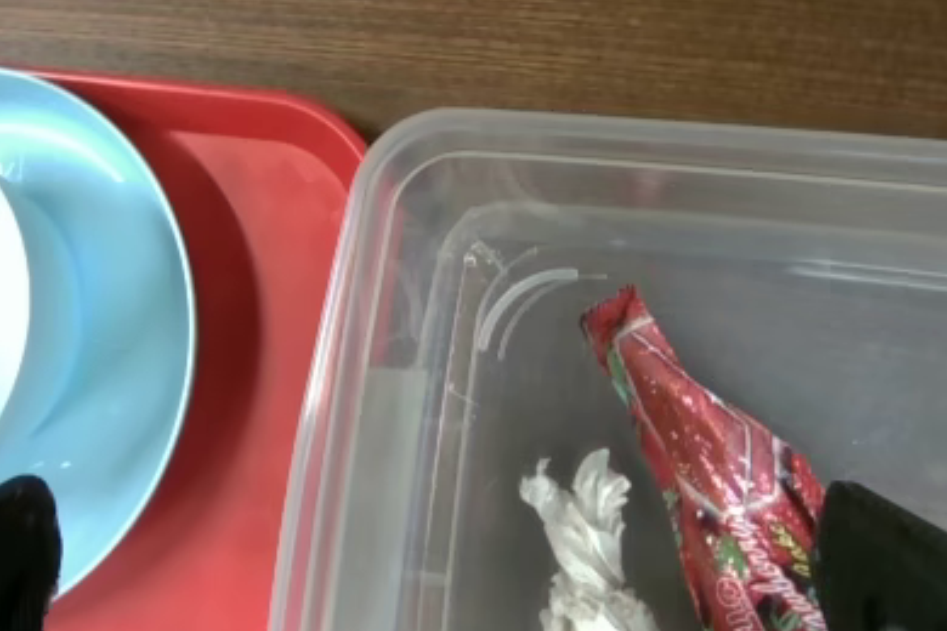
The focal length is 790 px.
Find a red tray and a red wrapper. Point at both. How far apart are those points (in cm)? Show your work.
Red tray: pixel (251, 149), depth: about 26.6 cm
Red wrapper: pixel (736, 481), depth: about 21.3 cm
Difference across the image: about 17.3 cm
Depth difference = 26.6 - 21.3 = 5.3 cm
Distance = sqrt(difference across the image^2 + depth difference^2) = sqrt(17.3^2 + 5.3^2) = 18.1 cm
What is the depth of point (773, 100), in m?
0.250
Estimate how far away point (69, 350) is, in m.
0.236
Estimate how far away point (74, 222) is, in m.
0.263
